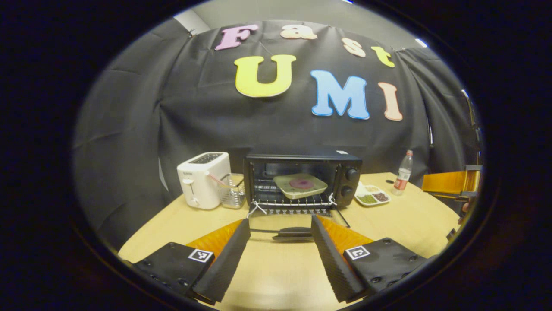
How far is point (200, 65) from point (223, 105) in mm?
409

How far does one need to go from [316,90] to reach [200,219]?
2.705 ft

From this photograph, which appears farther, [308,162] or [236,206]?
[236,206]

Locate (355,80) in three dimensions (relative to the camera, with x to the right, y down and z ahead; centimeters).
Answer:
(47.2, -51.9, 59.9)

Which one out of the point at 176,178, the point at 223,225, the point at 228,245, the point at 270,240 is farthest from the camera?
the point at 176,178

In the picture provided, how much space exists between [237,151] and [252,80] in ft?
1.463

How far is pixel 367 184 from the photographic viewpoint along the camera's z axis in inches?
22.52

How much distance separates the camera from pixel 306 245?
0.888ft

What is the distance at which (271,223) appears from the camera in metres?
0.364

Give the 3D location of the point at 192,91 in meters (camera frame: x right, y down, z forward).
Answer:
(-0.488, -0.439, 0.612)

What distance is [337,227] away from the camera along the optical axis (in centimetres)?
10.9

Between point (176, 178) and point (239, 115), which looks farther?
point (176, 178)

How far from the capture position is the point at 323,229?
0.353 feet

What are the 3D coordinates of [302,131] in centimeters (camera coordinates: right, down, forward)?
(13.6, -15.3, 68.3)

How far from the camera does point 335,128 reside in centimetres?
66.6

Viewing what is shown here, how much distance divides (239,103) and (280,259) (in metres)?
0.740

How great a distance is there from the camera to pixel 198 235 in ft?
0.928

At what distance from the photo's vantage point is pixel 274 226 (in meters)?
0.349

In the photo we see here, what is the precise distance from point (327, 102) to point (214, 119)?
2.018ft

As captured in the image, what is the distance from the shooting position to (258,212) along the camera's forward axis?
1.375 feet

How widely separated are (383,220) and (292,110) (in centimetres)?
67.4

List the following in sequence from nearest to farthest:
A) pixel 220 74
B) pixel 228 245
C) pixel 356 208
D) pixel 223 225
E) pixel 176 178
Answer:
pixel 228 245
pixel 223 225
pixel 356 208
pixel 220 74
pixel 176 178

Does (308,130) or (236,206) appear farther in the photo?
(308,130)
